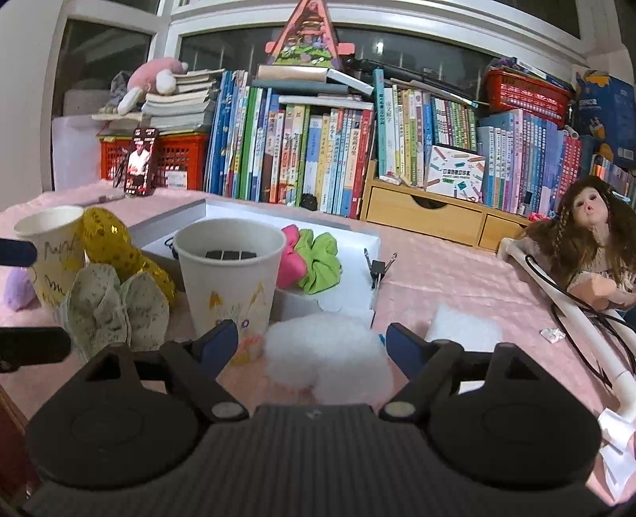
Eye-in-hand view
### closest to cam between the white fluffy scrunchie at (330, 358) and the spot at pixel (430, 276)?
white fluffy scrunchie at (330, 358)

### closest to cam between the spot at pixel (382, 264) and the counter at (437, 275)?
spot at pixel (382, 264)

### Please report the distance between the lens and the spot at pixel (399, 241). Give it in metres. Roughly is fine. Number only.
0.50

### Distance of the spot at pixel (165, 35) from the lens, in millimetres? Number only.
711

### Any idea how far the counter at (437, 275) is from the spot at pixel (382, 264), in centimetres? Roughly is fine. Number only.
13

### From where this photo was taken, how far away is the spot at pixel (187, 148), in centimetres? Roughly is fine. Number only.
60

